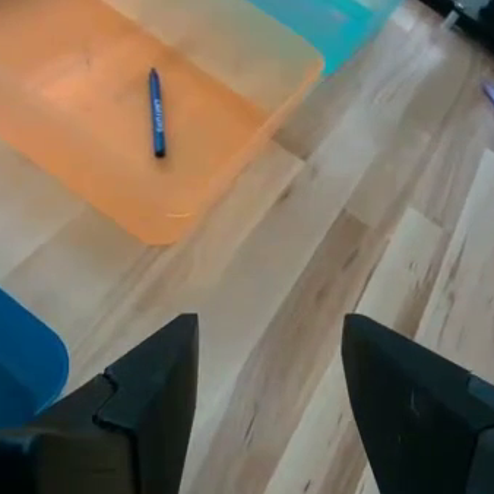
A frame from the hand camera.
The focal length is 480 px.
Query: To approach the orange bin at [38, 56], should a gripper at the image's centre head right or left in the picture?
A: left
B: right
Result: A
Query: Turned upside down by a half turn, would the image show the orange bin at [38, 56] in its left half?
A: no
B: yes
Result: A
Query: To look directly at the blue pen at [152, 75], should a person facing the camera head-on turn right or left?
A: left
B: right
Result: B
